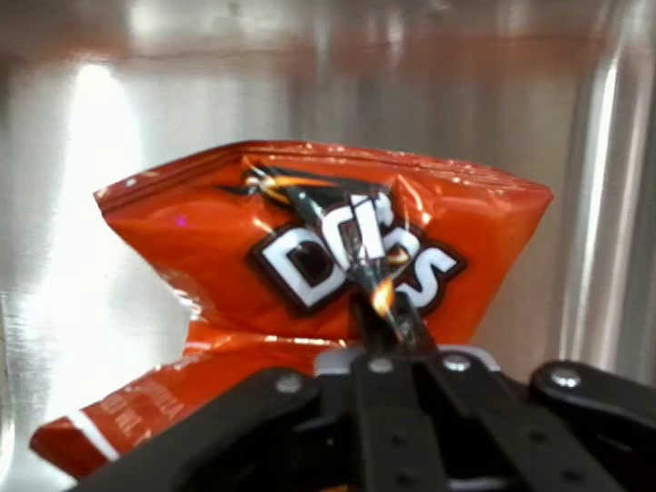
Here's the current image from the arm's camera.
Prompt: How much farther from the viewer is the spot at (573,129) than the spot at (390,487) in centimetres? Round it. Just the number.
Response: 25

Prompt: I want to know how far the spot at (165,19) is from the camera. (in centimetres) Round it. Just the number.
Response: 34

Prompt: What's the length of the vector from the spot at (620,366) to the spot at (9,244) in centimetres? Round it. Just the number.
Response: 34

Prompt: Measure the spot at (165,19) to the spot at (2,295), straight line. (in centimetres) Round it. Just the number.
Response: 19

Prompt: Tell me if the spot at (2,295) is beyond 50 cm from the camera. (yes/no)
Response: No.

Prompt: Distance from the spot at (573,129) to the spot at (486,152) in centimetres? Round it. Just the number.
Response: 4

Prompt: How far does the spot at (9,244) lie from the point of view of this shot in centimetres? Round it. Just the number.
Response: 37

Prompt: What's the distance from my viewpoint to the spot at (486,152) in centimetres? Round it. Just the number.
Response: 35

